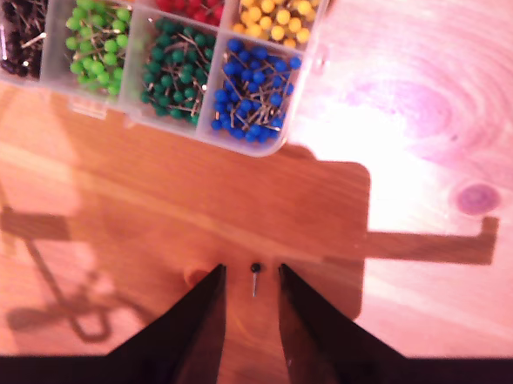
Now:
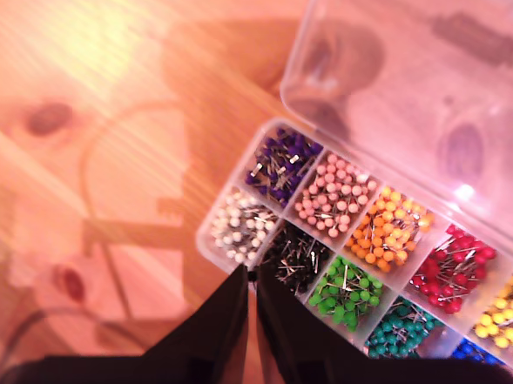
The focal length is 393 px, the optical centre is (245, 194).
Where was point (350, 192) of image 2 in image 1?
out of view
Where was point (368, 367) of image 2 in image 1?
on the gripper
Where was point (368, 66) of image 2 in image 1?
out of view
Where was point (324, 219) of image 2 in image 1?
out of view
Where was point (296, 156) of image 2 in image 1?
out of view
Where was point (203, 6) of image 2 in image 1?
out of view
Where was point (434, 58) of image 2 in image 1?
out of view
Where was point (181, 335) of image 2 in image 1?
on the gripper
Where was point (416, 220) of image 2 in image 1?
out of view
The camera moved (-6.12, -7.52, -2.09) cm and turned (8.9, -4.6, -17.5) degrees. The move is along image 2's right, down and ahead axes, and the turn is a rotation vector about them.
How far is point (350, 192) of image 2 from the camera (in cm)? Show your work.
Match in image 1: out of view, so can't triangulate
Estimated depth: about 15.4 cm
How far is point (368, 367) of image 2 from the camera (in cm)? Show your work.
Match in image 1: it moves with the camera, so can't triangulate
Estimated depth: about 5.5 cm
